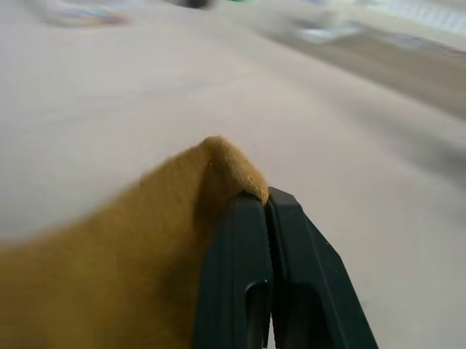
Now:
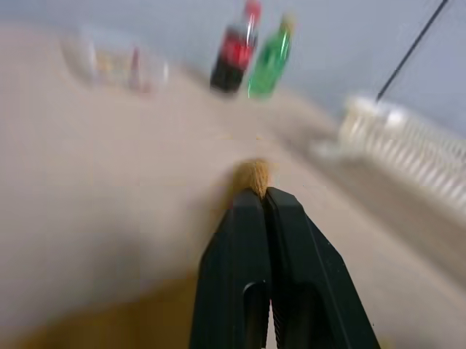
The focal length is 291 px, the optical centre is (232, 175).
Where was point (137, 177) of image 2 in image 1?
[134, 91]
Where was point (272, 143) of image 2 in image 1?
[259, 40]
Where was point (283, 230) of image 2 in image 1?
on the gripper
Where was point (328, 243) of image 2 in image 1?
on the gripper
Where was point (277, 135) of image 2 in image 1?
[262, 32]
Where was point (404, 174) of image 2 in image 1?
[396, 25]
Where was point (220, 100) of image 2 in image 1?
[196, 14]
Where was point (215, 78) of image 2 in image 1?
out of view
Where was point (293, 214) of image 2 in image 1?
on the gripper
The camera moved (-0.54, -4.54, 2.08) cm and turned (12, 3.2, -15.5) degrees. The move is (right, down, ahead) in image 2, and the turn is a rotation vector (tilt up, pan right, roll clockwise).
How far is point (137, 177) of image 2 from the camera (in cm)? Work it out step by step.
In image 1: (134, 91)
Lens distortion: small
With the camera's turn undone = (134, 91) rotated by (-12, -3.2, 15.5) degrees = (138, 128)
Parallax in y = 128 - 177 = -49 px
Pixels from centre = 128 - 175 = -47 px
Depth = (focal length × move down - pixels from centre × move ahead) / parallax = (291 × (-4.54) - (-47) × 2.08) / (-49) = (-1321.14 - (-97.76)) / (-49) = -1223.38 / (-49) = 25.0 cm
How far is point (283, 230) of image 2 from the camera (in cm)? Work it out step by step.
In image 1: it moves with the camera, so can't triangulate
Depth ≈ 7.0 cm
